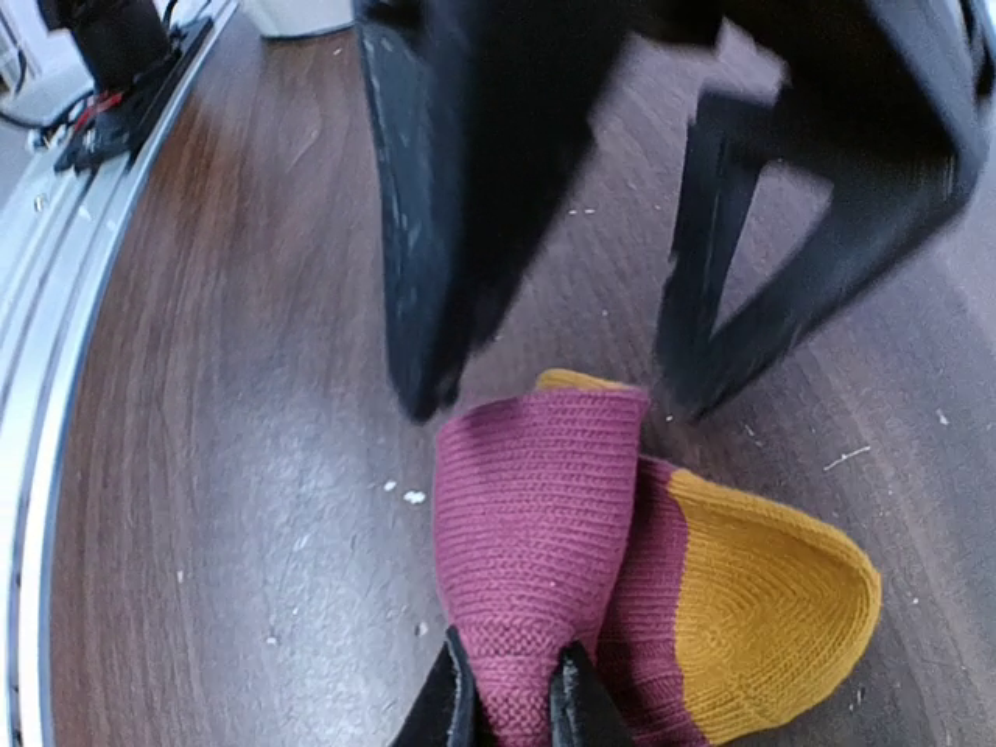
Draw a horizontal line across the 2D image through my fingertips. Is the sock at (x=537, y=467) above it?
yes
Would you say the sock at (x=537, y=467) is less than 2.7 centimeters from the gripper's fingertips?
no
